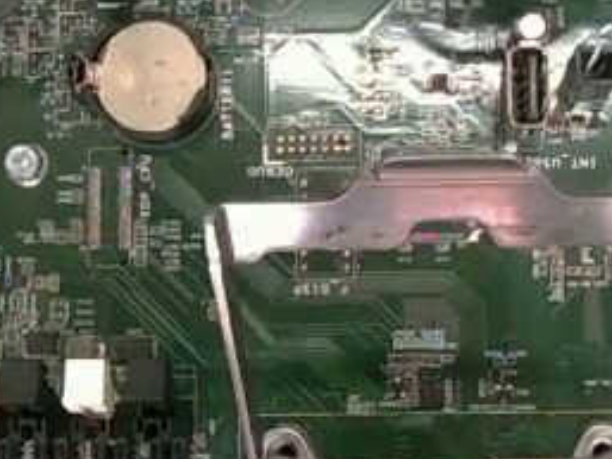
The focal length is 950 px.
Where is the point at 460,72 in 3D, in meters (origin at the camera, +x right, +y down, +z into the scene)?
(0.028, -0.028, 0.171)

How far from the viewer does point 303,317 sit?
167mm

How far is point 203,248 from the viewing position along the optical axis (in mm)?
171

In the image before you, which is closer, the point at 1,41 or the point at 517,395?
the point at 517,395

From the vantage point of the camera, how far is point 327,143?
0.563 ft

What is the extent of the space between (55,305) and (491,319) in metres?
0.077

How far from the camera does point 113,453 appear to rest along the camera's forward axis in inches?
6.43

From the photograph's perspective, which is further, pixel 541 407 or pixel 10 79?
pixel 10 79

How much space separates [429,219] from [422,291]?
1.3cm

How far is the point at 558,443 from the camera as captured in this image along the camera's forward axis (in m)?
0.158

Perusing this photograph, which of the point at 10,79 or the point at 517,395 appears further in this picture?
the point at 10,79

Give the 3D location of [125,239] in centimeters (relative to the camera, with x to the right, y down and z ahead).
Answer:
(-3.2, 0.2, 17.3)

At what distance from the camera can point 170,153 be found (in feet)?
0.573

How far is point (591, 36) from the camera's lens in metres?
0.169

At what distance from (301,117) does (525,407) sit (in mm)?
65

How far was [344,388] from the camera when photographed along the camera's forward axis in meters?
0.164

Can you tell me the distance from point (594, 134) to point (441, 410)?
0.183 feet

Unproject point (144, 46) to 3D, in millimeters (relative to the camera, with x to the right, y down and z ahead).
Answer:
(-28, -32, 173)

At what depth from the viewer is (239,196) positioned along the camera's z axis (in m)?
0.171

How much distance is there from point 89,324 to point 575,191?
0.293 feet
